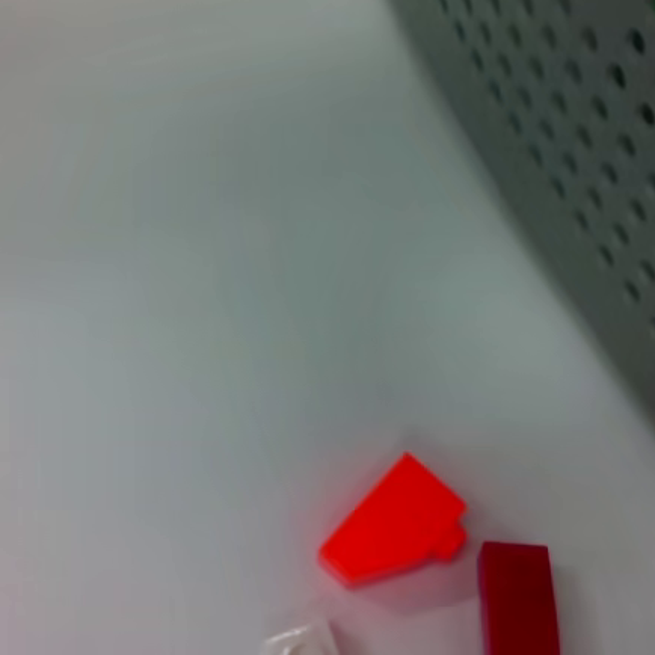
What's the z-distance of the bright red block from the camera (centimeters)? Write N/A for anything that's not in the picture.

21.9

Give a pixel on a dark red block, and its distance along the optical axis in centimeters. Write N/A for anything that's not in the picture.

(x=516, y=604), 21.1 centimeters

